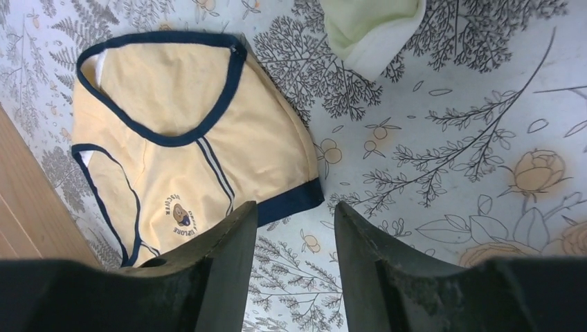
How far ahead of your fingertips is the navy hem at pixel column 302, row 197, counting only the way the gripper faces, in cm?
2.4
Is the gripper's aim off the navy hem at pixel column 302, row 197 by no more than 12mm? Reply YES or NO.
NO
